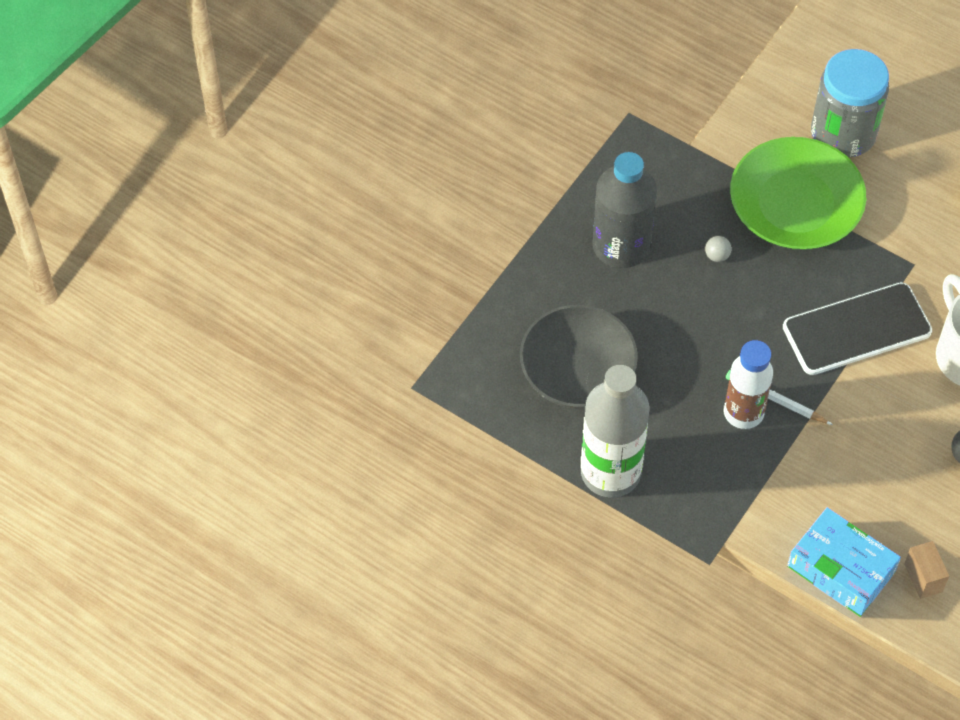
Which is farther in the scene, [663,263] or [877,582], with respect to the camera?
[663,263]

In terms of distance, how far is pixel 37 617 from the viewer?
3047 millimetres

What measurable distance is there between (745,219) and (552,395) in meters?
0.303

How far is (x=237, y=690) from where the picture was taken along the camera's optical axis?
2993 millimetres

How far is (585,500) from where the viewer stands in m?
3.133

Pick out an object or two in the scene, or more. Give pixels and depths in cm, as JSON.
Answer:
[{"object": "bottle", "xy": [749, 386], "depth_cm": 226.8}, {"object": "box", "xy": [843, 561], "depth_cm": 222.5}]

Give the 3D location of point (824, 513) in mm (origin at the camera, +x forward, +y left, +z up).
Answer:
(2252, -345, -154)

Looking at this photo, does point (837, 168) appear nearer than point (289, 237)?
Yes

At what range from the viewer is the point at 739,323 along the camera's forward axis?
7.897 feet

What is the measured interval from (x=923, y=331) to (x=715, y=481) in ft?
0.947

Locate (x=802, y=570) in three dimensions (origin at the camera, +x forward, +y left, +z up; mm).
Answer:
(2245, -322, -210)

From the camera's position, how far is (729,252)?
2431 millimetres

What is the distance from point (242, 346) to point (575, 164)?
586 millimetres

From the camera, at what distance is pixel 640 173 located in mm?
2327

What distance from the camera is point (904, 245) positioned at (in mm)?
2456

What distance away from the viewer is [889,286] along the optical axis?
95.28 inches

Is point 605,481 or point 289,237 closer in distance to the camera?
point 605,481

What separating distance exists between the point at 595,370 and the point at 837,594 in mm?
352
